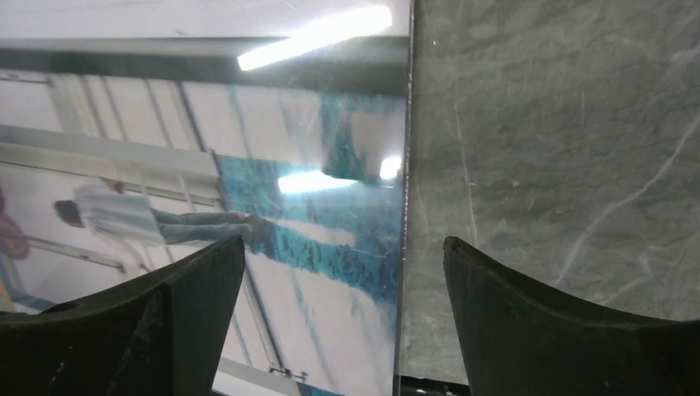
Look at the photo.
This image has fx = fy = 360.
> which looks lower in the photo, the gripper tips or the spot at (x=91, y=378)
the spot at (x=91, y=378)
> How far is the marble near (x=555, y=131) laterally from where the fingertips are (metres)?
right 0.084
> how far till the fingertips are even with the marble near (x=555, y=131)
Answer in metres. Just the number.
0.029
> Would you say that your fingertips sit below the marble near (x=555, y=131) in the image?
yes
